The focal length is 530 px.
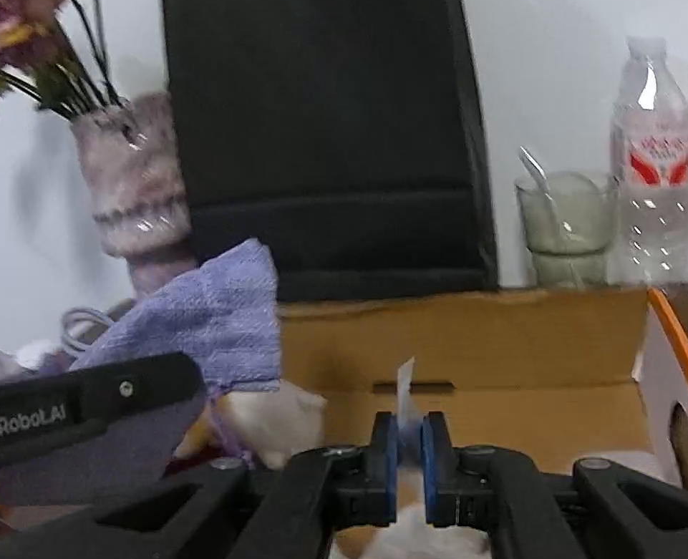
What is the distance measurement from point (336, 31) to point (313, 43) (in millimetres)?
21

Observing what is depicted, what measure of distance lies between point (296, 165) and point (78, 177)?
420 millimetres

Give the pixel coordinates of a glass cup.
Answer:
(564,227)

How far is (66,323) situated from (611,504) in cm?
60.5

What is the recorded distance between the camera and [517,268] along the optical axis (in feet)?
1.501

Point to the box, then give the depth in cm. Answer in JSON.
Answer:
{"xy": [686, 356], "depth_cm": 21.5}

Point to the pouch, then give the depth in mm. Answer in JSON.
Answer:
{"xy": [206, 313], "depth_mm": 199}

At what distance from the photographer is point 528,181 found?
0.430 metres

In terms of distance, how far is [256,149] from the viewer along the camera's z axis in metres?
0.414

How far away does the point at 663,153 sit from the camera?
0.346m

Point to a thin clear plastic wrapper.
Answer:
(404,392)

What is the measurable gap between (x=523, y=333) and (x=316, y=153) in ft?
0.659

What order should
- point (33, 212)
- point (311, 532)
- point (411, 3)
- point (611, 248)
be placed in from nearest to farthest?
point (311, 532) < point (411, 3) < point (611, 248) < point (33, 212)

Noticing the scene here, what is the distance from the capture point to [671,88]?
0.337 m

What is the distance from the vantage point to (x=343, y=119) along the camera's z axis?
0.379 metres

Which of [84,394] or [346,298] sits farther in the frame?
[346,298]

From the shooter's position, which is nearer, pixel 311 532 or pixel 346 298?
pixel 311 532

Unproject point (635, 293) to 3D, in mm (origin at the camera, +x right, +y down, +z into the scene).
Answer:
(173, 8, 285)

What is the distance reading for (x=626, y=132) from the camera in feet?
1.179

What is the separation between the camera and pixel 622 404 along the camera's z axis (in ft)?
0.954

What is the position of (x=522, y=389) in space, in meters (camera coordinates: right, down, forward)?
(0.117, 0.073, 0.333)
